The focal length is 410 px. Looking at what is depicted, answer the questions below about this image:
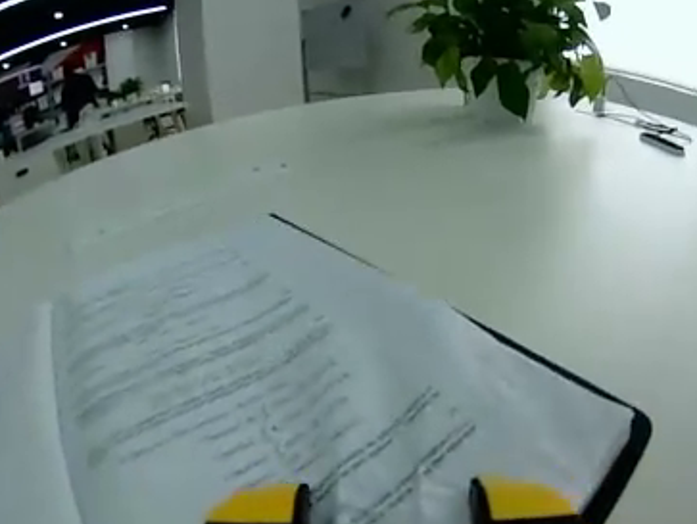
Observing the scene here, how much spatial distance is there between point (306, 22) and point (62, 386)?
150.44 inches

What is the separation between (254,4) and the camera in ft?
7.65

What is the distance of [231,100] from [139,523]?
2808 millimetres

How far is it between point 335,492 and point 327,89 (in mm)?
3717

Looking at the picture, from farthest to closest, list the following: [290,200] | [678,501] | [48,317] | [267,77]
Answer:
[267,77], [290,200], [48,317], [678,501]

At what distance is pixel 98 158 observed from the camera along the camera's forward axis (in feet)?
12.58

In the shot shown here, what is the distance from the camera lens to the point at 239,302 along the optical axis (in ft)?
0.71

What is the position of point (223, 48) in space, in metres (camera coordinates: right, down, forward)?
(-0.857, -1.428, 2.347)

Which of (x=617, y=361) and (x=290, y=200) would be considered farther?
(x=290, y=200)

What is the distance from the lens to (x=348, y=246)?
0.28 m

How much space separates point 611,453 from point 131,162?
0.81m

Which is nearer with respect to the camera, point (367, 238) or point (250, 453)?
point (250, 453)

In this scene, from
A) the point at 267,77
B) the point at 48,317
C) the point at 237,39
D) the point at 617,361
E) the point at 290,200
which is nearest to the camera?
the point at 617,361

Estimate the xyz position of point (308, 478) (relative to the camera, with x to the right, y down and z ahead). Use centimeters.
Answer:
(-1.5, 7.1, 11.9)

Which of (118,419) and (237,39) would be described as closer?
(118,419)

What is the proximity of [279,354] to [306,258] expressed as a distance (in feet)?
0.30

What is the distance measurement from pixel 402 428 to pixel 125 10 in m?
7.45

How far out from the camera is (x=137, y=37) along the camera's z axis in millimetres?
5406

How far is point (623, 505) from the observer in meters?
0.10

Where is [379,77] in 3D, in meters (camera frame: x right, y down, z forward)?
(0.213, -1.468, 2.972)

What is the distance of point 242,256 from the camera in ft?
0.88

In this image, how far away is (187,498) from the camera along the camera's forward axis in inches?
4.46

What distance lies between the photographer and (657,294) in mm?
204
